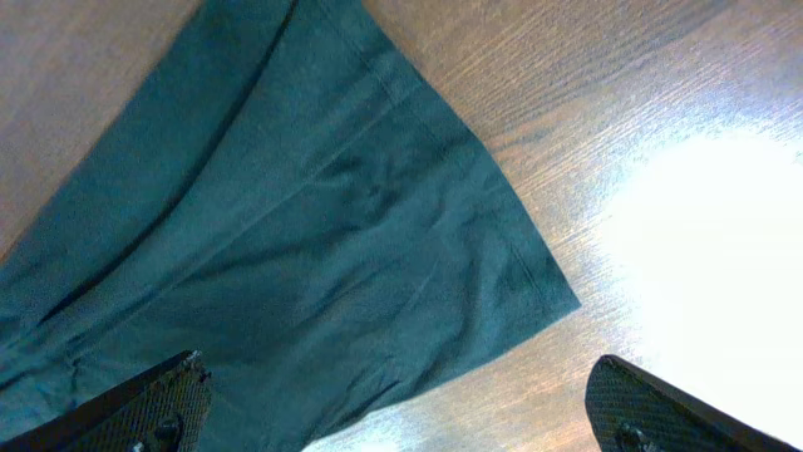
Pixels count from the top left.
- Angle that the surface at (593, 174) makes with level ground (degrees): 0°
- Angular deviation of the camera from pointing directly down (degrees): 21°
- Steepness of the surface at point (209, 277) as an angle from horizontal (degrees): 1°
